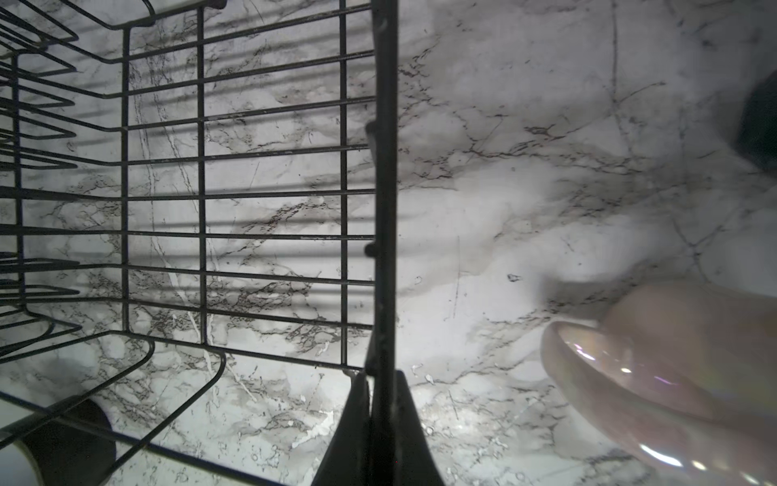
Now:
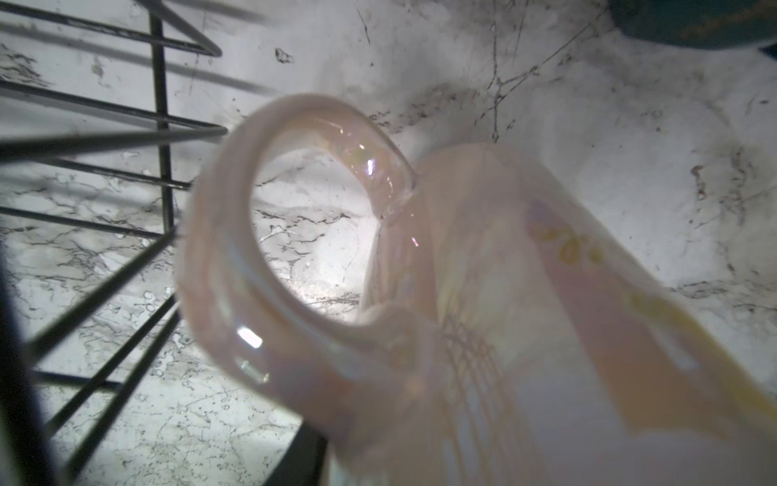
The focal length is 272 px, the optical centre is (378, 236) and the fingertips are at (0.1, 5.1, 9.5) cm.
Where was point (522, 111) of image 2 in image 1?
[724, 258]
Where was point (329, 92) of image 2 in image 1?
[552, 290]
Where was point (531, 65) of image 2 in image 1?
[715, 226]
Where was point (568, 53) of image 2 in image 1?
[746, 208]
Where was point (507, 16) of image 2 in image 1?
[676, 204]
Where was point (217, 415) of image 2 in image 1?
out of view
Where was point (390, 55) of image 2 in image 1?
[592, 254]
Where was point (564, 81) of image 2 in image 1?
[751, 227]
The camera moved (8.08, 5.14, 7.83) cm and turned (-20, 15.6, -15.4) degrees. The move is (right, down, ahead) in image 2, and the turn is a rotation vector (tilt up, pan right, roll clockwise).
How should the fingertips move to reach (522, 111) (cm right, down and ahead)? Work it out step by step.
Match in image 1: (724, 258)
Lens distortion: small
Corrected for the turn = (724, 258) rotated by (20, -15.6, 15.4) degrees = (572, 230)
Parallax in y = 230 - 111 = 119 px
Pixels from centre = 230 - 236 = -6 px
Depth = (focal length * move down - pixels from centre * move ahead) / parallax = (272 * 5.14 - (-6) * 7.83) / 119 = (1398.08 - (-46.98)) / 119 = 1445.06 / 119 = 12.1 cm
Right of the camera ~ 6.4 cm
Down from the camera ~ -5.2 cm
Offset = (right, down, depth) - fingertips = (6.4, -5.2, 12.1) - (0.1, 5.1, 9.5) = (6.3, -10.3, 2.6) cm
If I closed now, would that point be between the fingertips? no
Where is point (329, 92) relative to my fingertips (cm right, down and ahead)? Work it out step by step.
Match in image 1: (552, 290)
Lens distortion: small, but non-square pixels can throw off triangulation
Estimated depth ~ 12.8 cm
Right of the camera ~ -2.3 cm
Down from the camera ~ -6.3 cm
Offset = (right, down, depth) - fingertips = (-2.3, -6.3, 12.8) - (0.1, 5.1, 9.5) = (-2.4, -11.4, 3.3) cm
If I closed now, would that point be between the fingertips? no
